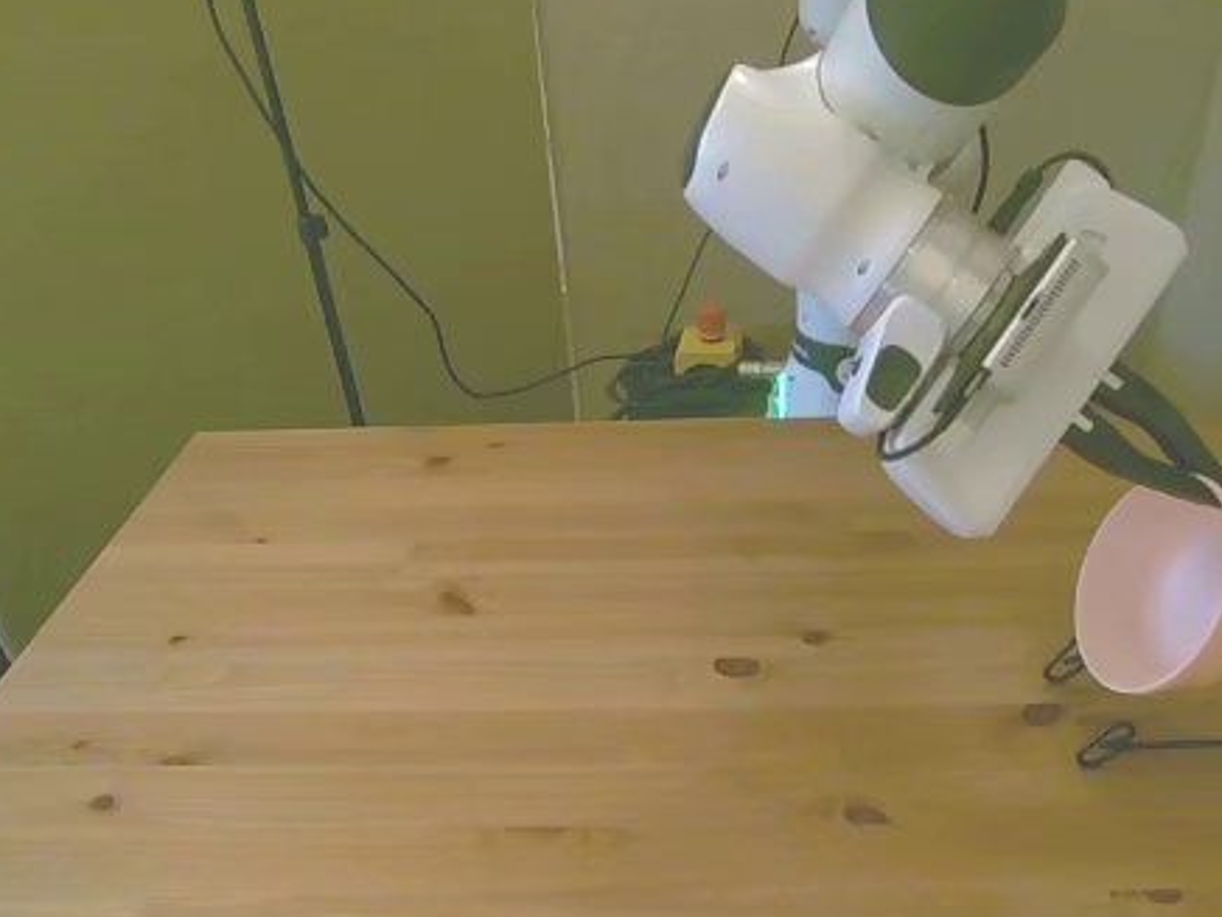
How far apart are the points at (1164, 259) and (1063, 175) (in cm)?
7.0
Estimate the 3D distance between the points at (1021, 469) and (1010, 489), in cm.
1.2
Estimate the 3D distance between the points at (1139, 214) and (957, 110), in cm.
11.3
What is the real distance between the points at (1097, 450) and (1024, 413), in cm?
4.6
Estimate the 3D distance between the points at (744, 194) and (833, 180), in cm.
4.5
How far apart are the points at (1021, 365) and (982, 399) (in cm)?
2.7
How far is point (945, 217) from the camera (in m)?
0.564
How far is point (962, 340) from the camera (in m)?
0.578
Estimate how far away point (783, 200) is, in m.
0.559
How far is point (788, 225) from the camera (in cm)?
56.3
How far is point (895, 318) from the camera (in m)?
0.564
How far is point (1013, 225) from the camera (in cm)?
59.7
